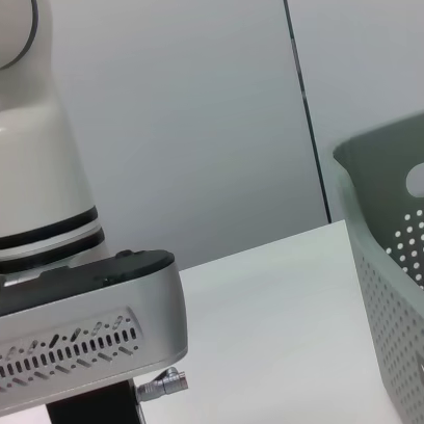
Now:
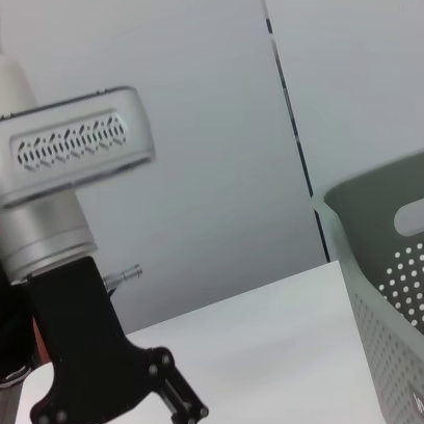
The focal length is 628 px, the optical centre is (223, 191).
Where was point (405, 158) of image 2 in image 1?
[422, 113]
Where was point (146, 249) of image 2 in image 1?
[141, 204]
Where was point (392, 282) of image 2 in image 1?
[400, 245]
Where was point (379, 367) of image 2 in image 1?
[384, 334]
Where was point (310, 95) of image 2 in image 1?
[319, 46]
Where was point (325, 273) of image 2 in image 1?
[327, 234]
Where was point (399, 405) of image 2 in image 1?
[404, 375]
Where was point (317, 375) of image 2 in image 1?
[315, 339]
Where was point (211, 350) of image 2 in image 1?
[206, 309]
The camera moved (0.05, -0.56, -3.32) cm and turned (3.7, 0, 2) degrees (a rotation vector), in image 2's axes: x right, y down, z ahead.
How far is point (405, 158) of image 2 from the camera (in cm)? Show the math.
Match in image 1: (422, 113)
Lens distortion: small
With the camera's turn undone = (422, 113) rotated by (-3.7, 0, -2) degrees = (419, 147)
Parallax in x = 419 − 405 = 14 px
Pixels from centre = 419 − 223 = 196 px
Depth = (focal length × move right − pixels from centre × move ahead) ÷ parallax = (628 × 0.05 − 196 × (-3.32)) ÷ 14 = (31.4 − (-650.72)) ÷ 14 = 682.12 ÷ 14 = 48.7 cm
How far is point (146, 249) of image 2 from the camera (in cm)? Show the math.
Match in image 1: (141, 204)
Lens distortion: small
With the camera's turn undone = (141, 204) rotated by (-3.7, 0, -2) degrees = (142, 248)
Parallax in x = 142 − 146 = -4 px, too small to triangulate
Depth ≈ 85.7 cm
